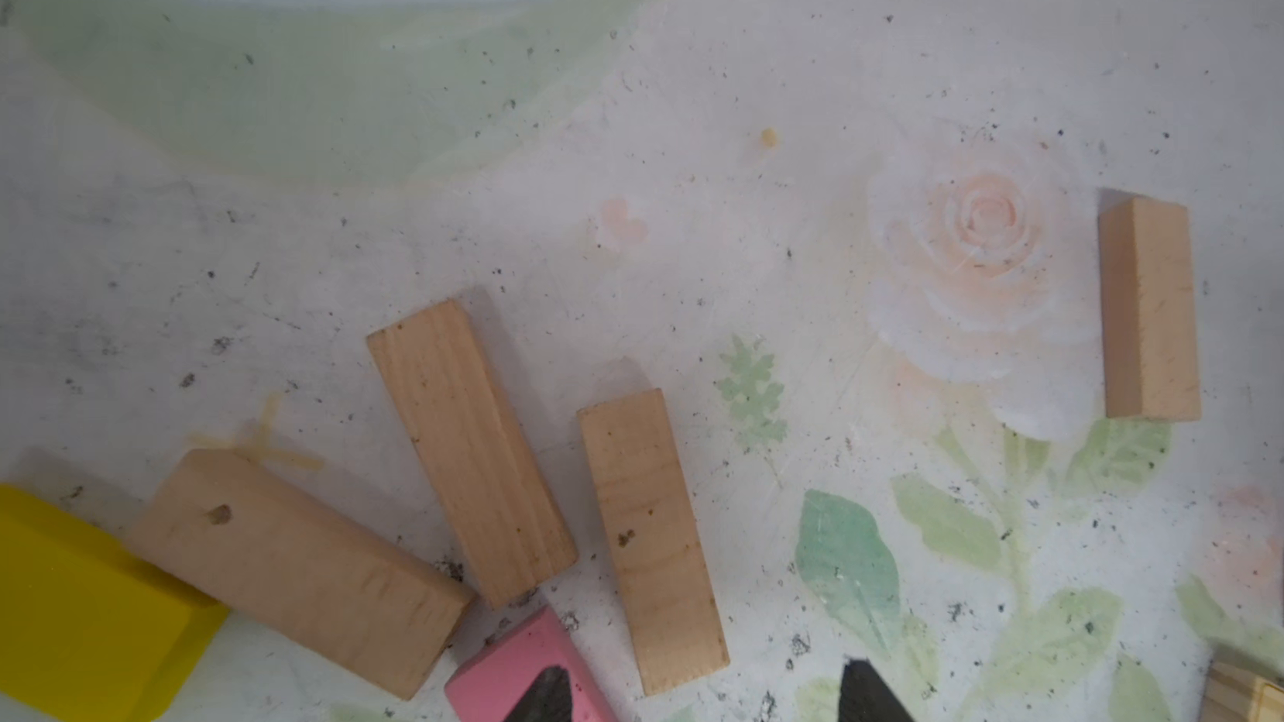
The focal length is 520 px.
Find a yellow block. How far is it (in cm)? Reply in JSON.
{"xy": [100, 631], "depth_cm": 12.0}
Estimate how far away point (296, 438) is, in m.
0.144
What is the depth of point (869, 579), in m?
0.170
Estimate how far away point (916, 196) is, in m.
0.189
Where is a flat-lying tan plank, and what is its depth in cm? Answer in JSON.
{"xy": [626, 428], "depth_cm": 14.7}
